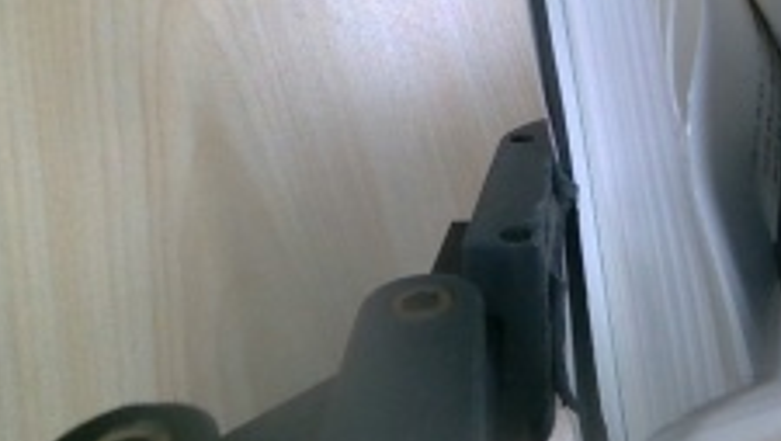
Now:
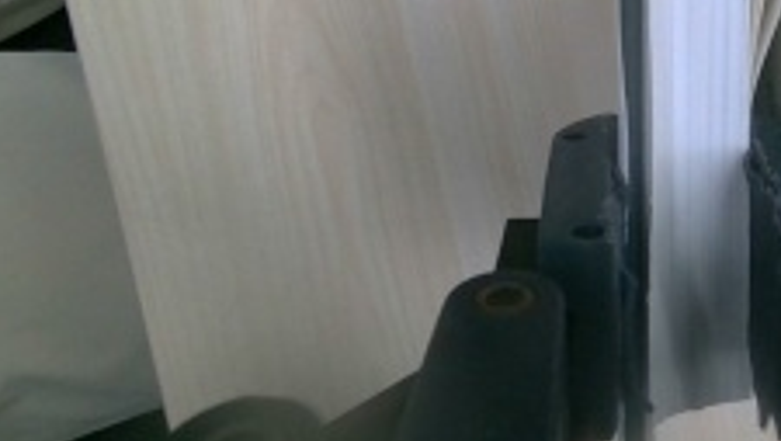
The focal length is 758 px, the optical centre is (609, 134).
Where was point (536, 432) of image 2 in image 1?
on the gripper
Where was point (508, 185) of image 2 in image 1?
hidden
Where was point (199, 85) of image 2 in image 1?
[64, 307]
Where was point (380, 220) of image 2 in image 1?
out of view
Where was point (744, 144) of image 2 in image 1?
moved
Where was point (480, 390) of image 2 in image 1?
on the gripper
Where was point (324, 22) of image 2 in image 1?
[269, 204]
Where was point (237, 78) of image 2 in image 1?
[130, 291]
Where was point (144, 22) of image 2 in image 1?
out of view
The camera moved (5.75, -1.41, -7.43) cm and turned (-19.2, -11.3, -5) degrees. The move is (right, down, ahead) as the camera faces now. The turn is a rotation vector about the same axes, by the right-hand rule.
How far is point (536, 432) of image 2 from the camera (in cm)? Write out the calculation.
Same point in image 1: it moves with the camera, so can't triangulate
Depth by eye ≈ 5.5 cm
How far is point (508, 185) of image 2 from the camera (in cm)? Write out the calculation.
Same point in image 1: hidden, so can't triangulate
Depth by eye ≈ 28.7 cm
